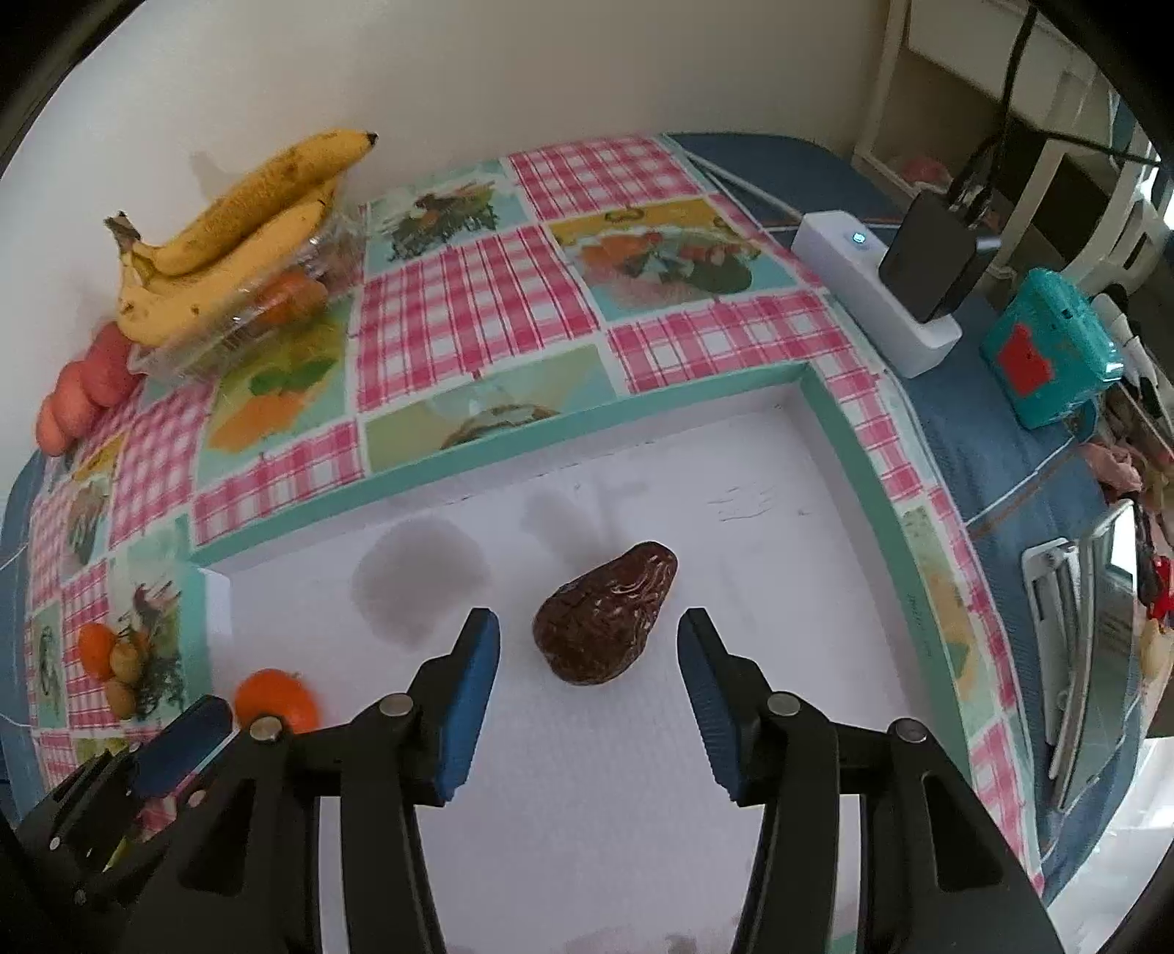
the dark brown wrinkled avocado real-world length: 4.7 cm
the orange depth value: 12.9 cm
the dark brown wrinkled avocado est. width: 3.1 cm
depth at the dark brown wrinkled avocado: 13.2 cm
